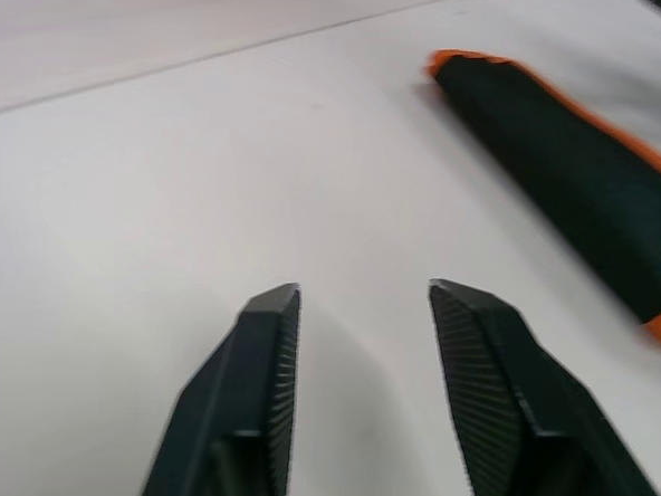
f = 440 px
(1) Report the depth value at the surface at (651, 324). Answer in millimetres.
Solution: 160 mm
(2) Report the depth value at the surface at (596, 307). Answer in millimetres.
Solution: 173 mm
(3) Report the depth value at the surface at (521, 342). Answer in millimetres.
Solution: 68 mm
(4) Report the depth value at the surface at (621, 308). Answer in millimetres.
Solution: 174 mm
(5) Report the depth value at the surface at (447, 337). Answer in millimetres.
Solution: 88 mm
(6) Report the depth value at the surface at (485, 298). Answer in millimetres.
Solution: 81 mm
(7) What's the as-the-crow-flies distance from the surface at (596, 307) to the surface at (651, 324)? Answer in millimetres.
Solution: 19 mm
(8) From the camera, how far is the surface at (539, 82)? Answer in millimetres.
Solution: 236 mm
